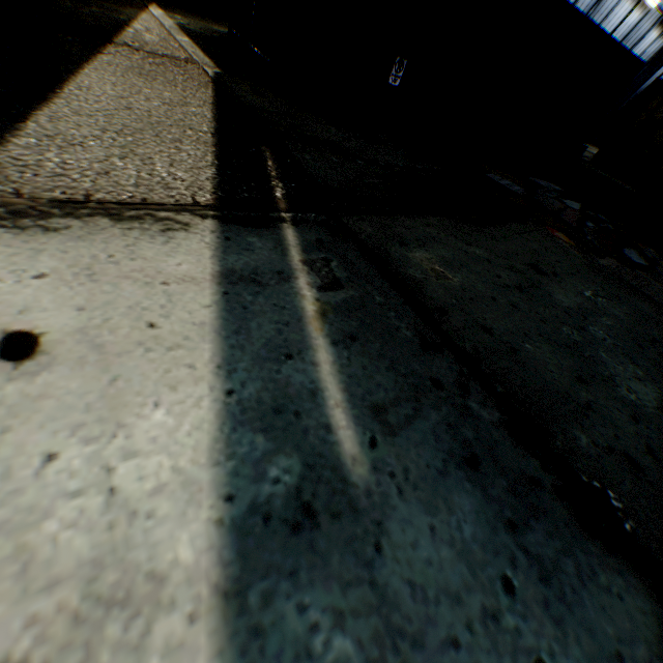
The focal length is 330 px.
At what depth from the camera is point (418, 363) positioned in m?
2.02

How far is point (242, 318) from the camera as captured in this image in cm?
183

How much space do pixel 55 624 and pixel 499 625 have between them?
1.40m

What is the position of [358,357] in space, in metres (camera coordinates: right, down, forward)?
(0.16, 0.15, 1.90)

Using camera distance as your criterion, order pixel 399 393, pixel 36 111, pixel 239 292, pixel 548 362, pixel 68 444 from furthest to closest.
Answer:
1. pixel 36 111
2. pixel 548 362
3. pixel 239 292
4. pixel 399 393
5. pixel 68 444

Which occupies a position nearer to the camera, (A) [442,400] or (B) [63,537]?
(B) [63,537]

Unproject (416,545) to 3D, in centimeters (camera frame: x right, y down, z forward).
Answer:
(33, 83, 129)

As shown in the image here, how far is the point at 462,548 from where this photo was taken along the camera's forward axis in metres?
1.33

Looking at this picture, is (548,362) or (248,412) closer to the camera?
(248,412)

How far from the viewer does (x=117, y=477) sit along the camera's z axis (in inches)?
44.9

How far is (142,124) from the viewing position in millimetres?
3150

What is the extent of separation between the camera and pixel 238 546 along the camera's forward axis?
43.8 inches

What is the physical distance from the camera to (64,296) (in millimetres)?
1575

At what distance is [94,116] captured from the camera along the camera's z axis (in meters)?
2.96

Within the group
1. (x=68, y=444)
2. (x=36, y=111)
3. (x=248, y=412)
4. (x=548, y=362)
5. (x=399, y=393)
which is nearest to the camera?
(x=68, y=444)

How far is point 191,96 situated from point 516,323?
4.58 metres

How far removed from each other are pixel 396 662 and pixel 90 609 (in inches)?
35.8

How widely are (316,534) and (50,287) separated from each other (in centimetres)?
165

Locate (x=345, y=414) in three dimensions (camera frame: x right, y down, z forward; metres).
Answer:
(0.07, 0.40, 1.60)

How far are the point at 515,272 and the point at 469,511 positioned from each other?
2.76 meters

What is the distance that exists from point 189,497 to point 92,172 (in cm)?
240

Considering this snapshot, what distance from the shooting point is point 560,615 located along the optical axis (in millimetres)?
1272

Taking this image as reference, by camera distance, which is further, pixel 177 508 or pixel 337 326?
pixel 337 326
